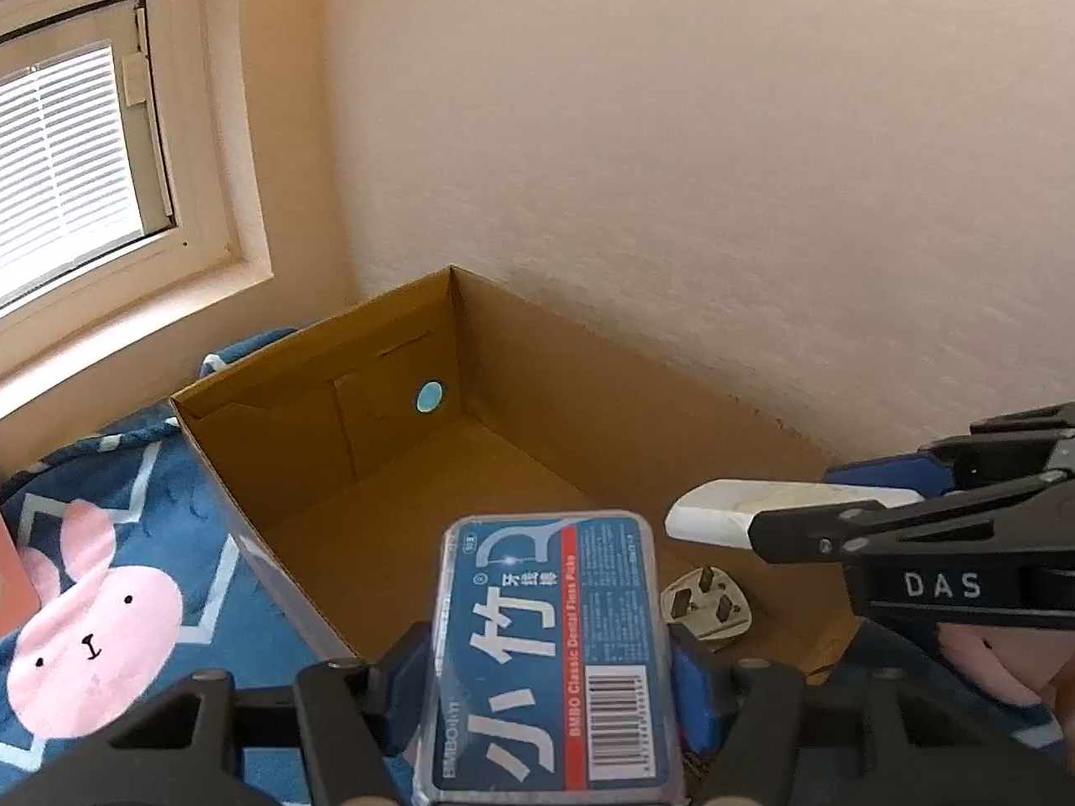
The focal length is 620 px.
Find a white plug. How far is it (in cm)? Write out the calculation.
Position in the image: (707, 611)
Endpoints: (677, 578), (737, 638)
Size in the image = √((737 − 677)² + (638 − 578)²) = 85 px
True size ≈ 4.8 cm
Depth = focal length × true size / size in the image = 620 × 4.8 / 85 = 35.0 cm
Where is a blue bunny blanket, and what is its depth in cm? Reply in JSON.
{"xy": [103, 622], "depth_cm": 33.6}
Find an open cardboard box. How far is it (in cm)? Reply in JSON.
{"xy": [394, 490], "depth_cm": 42.9}
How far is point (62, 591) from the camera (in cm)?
35.0
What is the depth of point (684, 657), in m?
0.120
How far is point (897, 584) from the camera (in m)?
0.123
